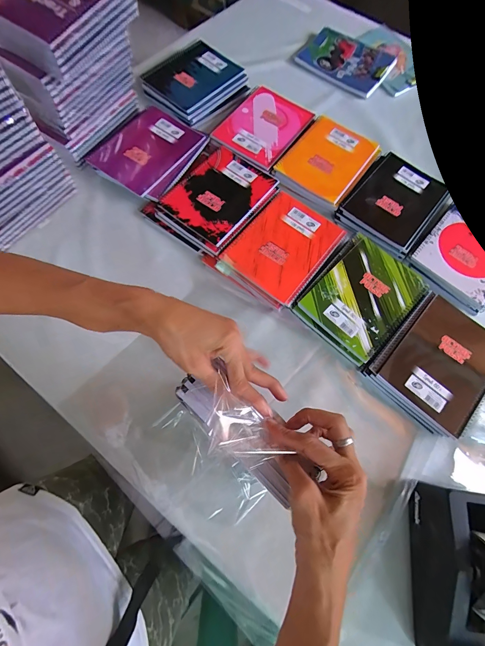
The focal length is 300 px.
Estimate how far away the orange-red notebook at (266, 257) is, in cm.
54.9
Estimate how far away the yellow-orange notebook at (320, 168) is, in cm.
62.6
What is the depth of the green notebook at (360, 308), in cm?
52.9
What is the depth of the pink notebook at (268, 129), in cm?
65.5
